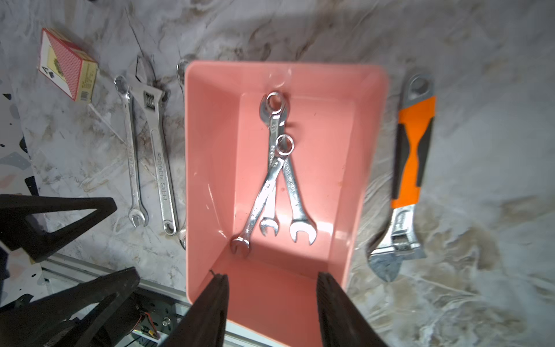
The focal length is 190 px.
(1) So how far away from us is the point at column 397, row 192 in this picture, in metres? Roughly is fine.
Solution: About 0.20 m.
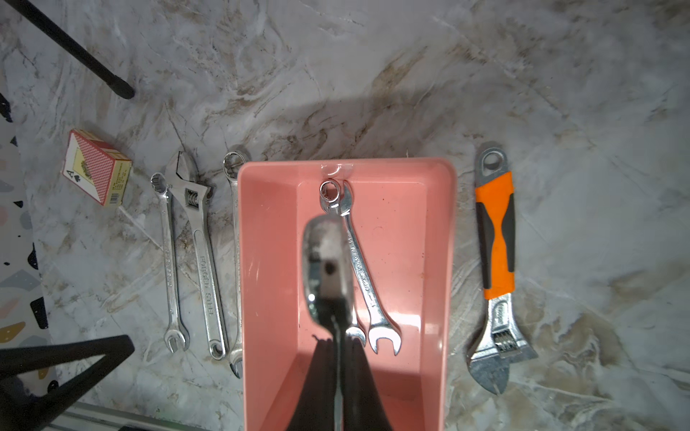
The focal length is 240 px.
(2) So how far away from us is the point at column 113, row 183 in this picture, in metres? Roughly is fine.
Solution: About 0.32 m.
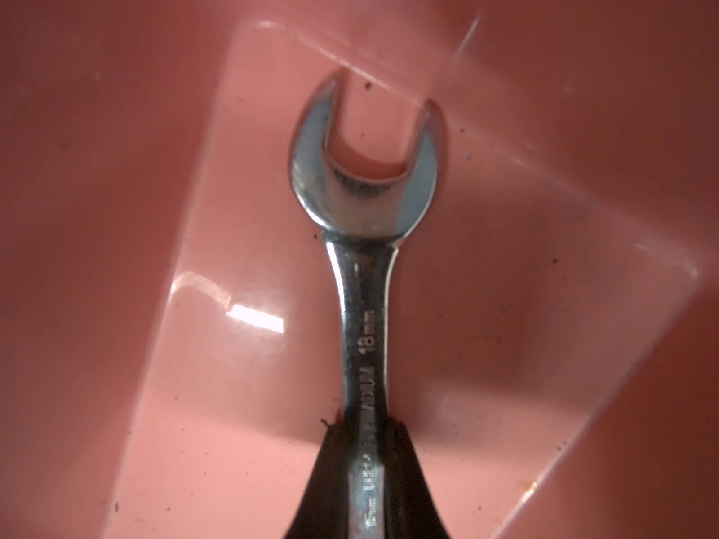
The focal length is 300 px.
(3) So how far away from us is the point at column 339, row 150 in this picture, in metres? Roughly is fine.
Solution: About 0.07 m.
